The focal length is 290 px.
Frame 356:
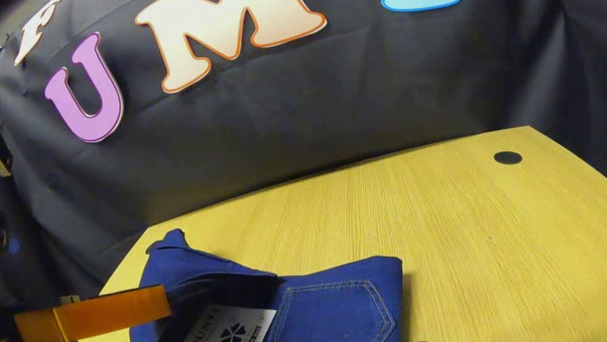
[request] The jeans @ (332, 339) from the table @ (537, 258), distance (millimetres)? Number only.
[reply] 256
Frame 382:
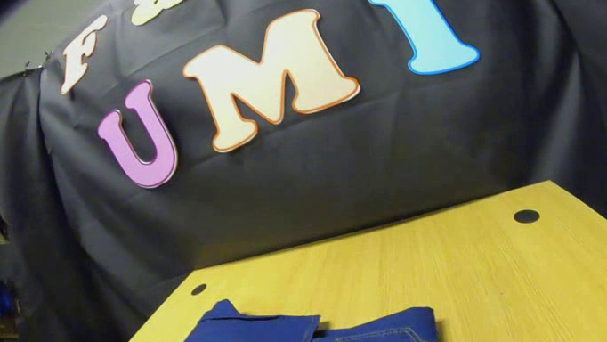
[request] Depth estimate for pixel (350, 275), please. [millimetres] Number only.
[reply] 508
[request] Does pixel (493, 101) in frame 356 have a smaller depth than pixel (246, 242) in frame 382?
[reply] Yes
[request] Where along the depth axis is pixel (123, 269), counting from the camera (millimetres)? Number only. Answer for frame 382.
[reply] 807
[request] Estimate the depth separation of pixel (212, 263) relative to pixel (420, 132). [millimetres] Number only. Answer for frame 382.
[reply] 202
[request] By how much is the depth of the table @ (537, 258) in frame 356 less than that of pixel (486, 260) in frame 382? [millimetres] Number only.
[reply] 142
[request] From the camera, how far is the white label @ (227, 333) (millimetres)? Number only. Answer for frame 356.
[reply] 269
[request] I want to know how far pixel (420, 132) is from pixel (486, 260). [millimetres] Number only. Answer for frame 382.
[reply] 328
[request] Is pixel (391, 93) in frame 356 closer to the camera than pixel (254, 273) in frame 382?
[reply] Yes
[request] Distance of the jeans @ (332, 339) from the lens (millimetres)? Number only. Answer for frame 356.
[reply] 212
